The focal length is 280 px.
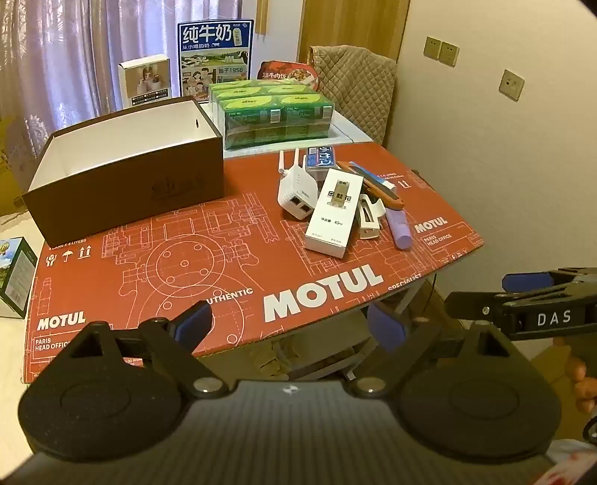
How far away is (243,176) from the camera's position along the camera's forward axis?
0.53 meters

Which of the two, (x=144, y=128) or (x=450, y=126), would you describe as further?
(x=450, y=126)

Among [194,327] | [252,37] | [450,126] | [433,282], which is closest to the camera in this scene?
[194,327]

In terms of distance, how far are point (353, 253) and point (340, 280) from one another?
59mm

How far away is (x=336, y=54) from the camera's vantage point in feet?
2.85

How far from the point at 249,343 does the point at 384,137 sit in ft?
4.14

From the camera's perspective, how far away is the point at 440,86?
88.6cm

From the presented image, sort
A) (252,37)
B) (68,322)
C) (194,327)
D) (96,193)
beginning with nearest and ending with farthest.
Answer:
(194,327), (68,322), (96,193), (252,37)

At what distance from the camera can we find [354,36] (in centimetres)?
87.7

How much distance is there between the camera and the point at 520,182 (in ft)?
2.32

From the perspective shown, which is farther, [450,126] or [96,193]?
[450,126]

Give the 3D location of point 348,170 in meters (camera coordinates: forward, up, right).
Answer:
(0.499, 0.123, 0.107)

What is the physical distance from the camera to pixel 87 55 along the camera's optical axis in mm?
996

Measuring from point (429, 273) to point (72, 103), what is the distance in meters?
1.96

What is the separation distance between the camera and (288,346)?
0.68m

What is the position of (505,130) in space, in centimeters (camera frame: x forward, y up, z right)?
(70.1, 37.1, 75.0)

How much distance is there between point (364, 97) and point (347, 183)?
0.81 metres

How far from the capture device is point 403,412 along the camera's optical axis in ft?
0.16

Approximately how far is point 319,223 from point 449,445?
0.36 m

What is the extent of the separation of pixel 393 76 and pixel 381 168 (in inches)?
27.89

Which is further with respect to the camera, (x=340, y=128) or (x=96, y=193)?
(x=340, y=128)

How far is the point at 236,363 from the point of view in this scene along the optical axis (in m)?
0.64

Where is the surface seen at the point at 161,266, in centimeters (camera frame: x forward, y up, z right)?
(36.1, -4.1, -18.1)
